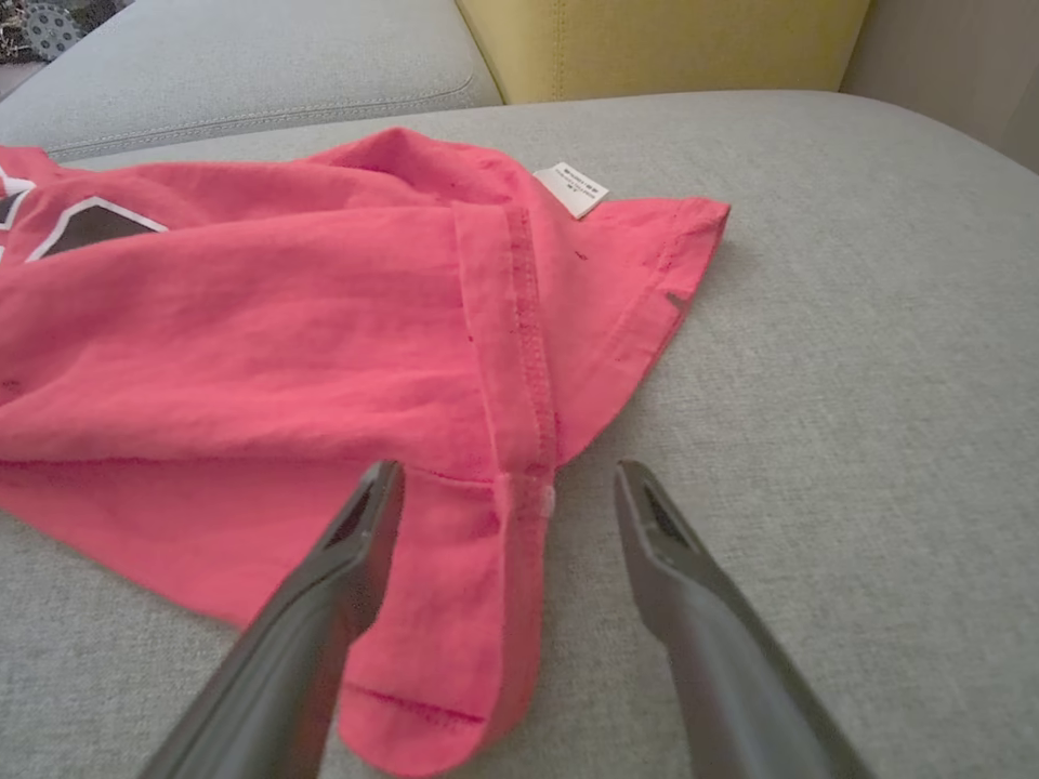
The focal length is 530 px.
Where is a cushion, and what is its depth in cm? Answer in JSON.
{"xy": [191, 71], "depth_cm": 50.4}
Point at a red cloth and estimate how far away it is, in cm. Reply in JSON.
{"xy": [364, 306], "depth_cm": 13.4}
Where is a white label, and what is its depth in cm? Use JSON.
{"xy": [580, 193], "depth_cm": 23.0}
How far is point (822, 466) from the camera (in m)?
0.151
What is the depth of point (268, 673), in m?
0.065
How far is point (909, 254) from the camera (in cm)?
21.3
